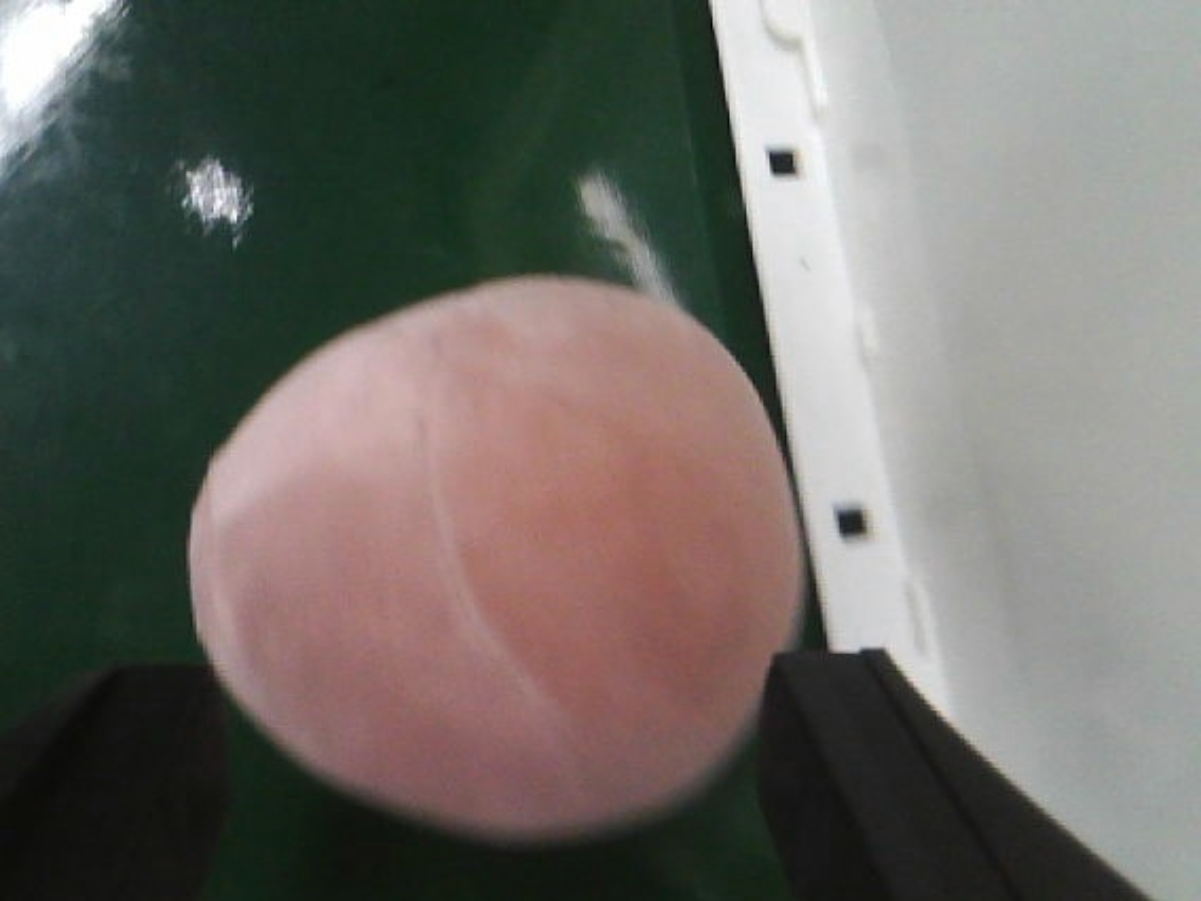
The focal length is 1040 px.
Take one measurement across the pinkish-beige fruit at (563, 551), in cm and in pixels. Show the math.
True size ≈ 9.7 cm
Endpoints: (206, 649), (789, 490)
Size in the image = √((789 - 206)² + (649 - 490)²) = 604 px
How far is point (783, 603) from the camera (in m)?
0.167
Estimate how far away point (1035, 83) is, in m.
0.166
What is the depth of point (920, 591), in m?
0.219
